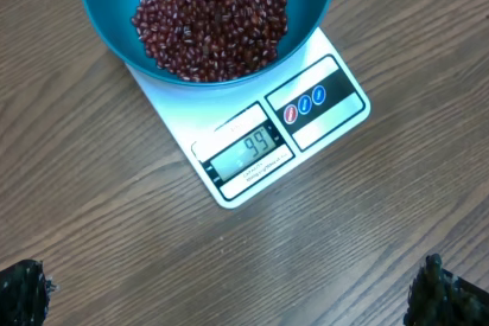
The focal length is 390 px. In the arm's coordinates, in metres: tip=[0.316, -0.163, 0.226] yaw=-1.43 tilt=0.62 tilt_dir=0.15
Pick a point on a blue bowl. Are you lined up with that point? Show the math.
Blue bowl: pixel (109, 4)
Going straight down, the gripper lands at: (237, 232)
Offset right in the image ≈ -0.091 m
Offset up in the image ≈ 0.163 m
Image right, in the arm's axes = (cos(yaw), sin(yaw)) = (cos(-1.43), sin(-1.43)) = (0.140, -0.990)
Image up, in the arm's axes = (-sin(yaw), cos(yaw)) = (0.990, 0.140)
Move = offset right × image right + offset up × image up = -0.091 × (0.140, -0.990) + 0.163 × (0.990, 0.140) = (0.149, 0.113) m
Target = tip + move = (0.316, -0.163) + (0.149, 0.113) = (0.465, -0.050) m
Length of the move = √(0.149² + 0.113²) = 0.187 m
Lined up (within 0.02 m)? 0.187 ≥ 0.02, so no
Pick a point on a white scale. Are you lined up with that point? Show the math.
White scale: pixel (335, 108)
Going straight down, the gripper lands at: (237, 232)
Offset right in the image ≈ 0.081 m
Offset up in the image ≈ 0.103 m
Image right, in the arm's axes = (cos(yaw), sin(yaw)) = (cos(-1.43), sin(-1.43)) = (0.140, -0.990)
Image up, in the arm's axes = (-sin(yaw), cos(yaw)) = (0.990, 0.140)
Move = offset right × image right + offset up × image up = 0.081 × (0.140, -0.990) + 0.103 × (0.990, 0.140) = (0.113, -0.066) m
Target = tip + move = (0.316, -0.163) + (0.113, -0.066) = (0.429, -0.229) m
Length of the move = √(0.113² + (-0.066)²) = 0.131 m
Lined up (within 0.02 m)? 0.131 ≥ 0.02, so no
